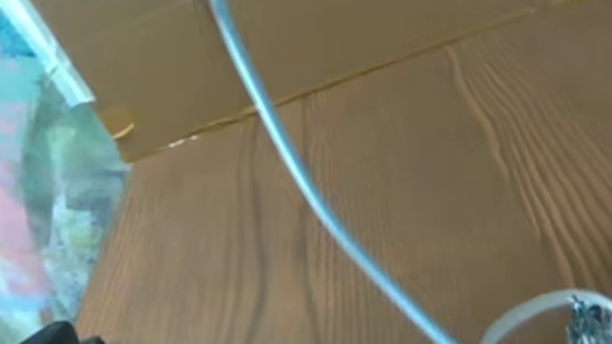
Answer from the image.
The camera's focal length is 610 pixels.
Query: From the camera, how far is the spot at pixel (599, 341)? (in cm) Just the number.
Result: 8.4
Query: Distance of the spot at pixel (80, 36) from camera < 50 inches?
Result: Yes.
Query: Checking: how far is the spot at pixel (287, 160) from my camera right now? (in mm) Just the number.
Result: 685
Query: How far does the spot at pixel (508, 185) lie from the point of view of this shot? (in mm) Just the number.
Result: 524
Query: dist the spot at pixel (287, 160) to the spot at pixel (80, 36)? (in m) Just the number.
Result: 0.323
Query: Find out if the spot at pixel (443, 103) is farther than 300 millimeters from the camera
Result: Yes.
